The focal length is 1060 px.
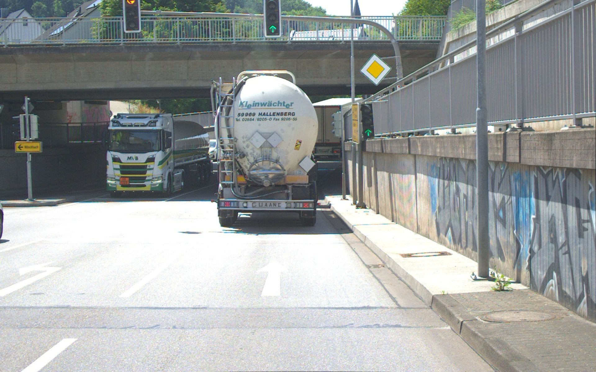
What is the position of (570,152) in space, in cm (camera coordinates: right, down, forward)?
(249, -27, 969)

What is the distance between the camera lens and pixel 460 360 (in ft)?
28.0

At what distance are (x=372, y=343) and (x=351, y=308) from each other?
227cm

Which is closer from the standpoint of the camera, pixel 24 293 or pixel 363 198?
pixel 24 293

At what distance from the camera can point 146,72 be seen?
4767 centimetres

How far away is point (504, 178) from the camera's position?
43.6 feet

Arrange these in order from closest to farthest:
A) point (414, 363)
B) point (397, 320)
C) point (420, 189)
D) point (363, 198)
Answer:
point (414, 363), point (397, 320), point (420, 189), point (363, 198)

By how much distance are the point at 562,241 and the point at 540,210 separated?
35.2 inches

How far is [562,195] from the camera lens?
34.1 feet

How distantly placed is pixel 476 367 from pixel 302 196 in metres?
17.0

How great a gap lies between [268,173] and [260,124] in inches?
47.2

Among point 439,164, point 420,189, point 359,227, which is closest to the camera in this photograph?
point 439,164

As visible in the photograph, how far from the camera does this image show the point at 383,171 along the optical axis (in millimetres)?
30299

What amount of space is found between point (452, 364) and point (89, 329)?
3.60m

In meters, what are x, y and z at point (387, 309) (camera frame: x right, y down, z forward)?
(1.01, 1.38, 11.67)

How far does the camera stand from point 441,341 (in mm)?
9552

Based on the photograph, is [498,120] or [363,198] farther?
[363,198]

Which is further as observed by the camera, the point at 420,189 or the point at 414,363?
the point at 420,189

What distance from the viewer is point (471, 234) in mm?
15899

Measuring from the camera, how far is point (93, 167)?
59507mm

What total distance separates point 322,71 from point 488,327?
40023 millimetres

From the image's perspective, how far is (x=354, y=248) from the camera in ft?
65.8

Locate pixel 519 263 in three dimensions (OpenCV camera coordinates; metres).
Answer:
(2.63, 0.96, 12.49)
